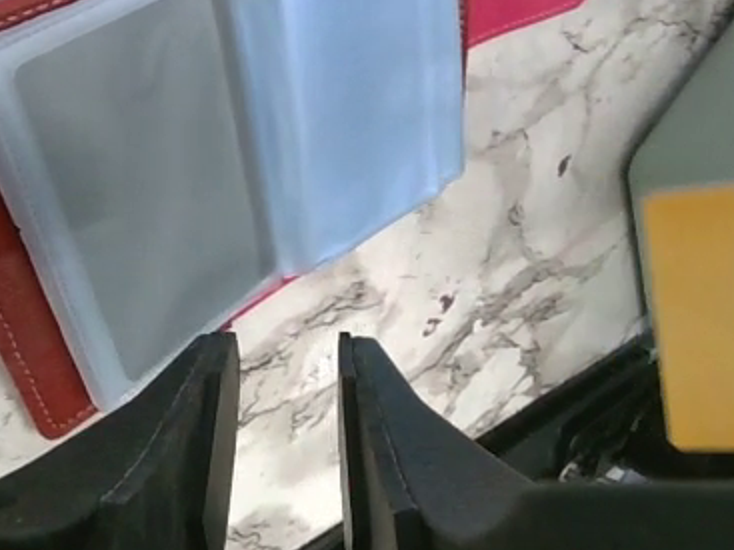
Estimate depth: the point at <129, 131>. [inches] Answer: 6.4 inches from the camera.
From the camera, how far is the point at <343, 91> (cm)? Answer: It's about 20.3 centimetres away.
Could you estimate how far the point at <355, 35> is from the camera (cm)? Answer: 19.7 centimetres or so.
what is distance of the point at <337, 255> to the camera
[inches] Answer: Roughly 9.1 inches from the viewpoint.
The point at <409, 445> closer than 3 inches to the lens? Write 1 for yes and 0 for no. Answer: 0
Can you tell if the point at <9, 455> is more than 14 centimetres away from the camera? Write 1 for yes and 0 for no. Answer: 1
